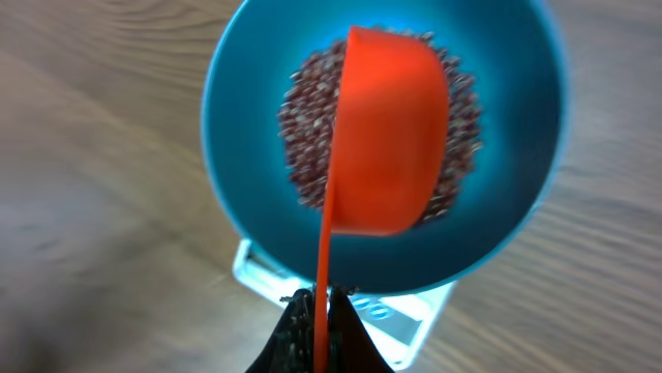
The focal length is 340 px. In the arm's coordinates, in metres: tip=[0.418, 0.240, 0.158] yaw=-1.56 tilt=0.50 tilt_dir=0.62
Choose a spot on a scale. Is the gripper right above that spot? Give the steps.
Scale: pixel (398, 317)
Spot straight below the gripper: (382, 242)
Offset right in the image: about 0.005 m
Offset up in the image: about -0.059 m
Image right, in the arm's axes = (cos(yaw), sin(yaw)) = (cos(-1.56), sin(-1.56)) = (0.011, -1.000)
Image up, in the arm's axes = (-sin(yaw), cos(yaw)) = (1.000, 0.011)
Move = offset right * image right + offset up * image up = 0.005 * (0.011, -1.000) + (-0.059) * (1.000, 0.011) = (-0.059, -0.006) m
Target = tip + move = (0.418, 0.240) + (-0.059, -0.006) = (0.359, 0.234) m
Distance to move = sqrt((-0.059)^2 + (-0.006)^2) = 0.059 m
Lined up (within 0.02 m)? 0.059 >= 0.02, so no
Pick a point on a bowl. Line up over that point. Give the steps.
Bowl: pixel (500, 34)
Spot straight below the gripper: (382, 242)
Offset right in the image: about 0.057 m
Offset up in the image: about 0.102 m
Image right, in the arm's axes = (cos(yaw), sin(yaw)) = (cos(-1.56), sin(-1.56)) = (0.011, -1.000)
Image up, in the arm's axes = (-sin(yaw), cos(yaw)) = (1.000, 0.011)
Move = offset right * image right + offset up * image up = 0.057 * (0.011, -1.000) + 0.102 * (1.000, 0.011) = (0.103, -0.056) m
Target = tip + move = (0.418, 0.240) + (0.103, -0.056) = (0.521, 0.184) m
Distance to move = sqrt(0.103^2 + (-0.056)^2) = 0.117 m
Already lined up (within 0.02 m)? 0.117 >= 0.02, so no
